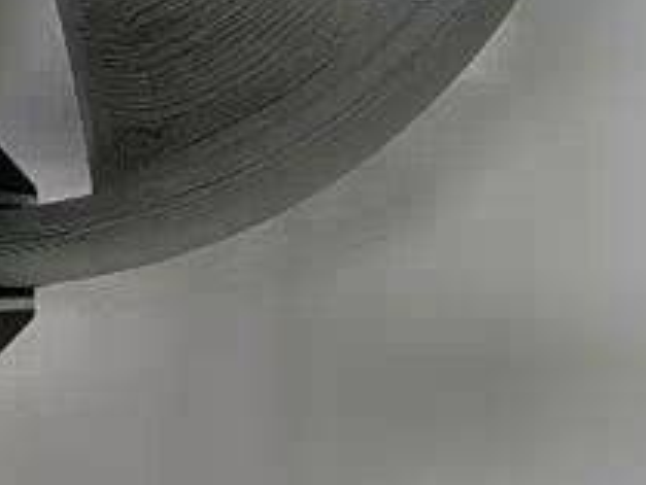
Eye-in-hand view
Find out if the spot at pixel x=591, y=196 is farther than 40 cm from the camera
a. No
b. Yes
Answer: a
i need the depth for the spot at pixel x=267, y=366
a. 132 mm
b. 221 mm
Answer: b
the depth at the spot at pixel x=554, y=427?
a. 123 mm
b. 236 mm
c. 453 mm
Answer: b
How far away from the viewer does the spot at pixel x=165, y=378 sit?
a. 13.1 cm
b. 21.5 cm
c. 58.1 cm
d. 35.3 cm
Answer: b
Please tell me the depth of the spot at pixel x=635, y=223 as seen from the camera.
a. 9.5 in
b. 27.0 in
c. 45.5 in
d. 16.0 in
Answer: a
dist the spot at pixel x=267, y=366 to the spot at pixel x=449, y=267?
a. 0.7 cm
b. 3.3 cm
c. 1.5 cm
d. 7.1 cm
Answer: d
